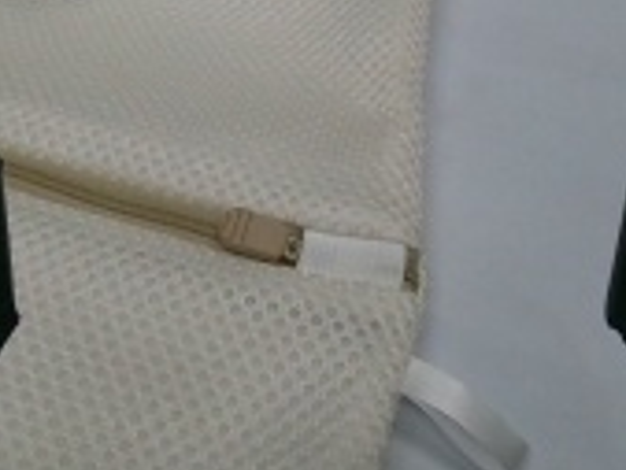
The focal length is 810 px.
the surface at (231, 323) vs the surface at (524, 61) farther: the surface at (524, 61)
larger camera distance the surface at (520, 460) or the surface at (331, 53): the surface at (331, 53)
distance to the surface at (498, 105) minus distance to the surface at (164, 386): 6.7 centimetres
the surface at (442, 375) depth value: 18.8 centimetres
